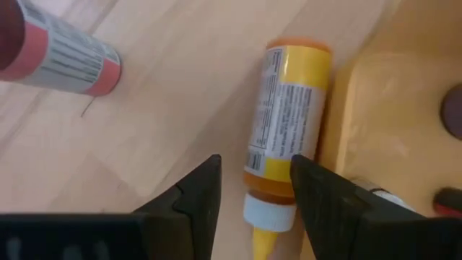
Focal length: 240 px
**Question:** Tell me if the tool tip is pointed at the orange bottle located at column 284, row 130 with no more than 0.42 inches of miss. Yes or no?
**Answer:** No

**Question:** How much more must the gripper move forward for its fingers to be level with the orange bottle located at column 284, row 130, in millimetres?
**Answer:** 11 millimetres in the pointing direction.

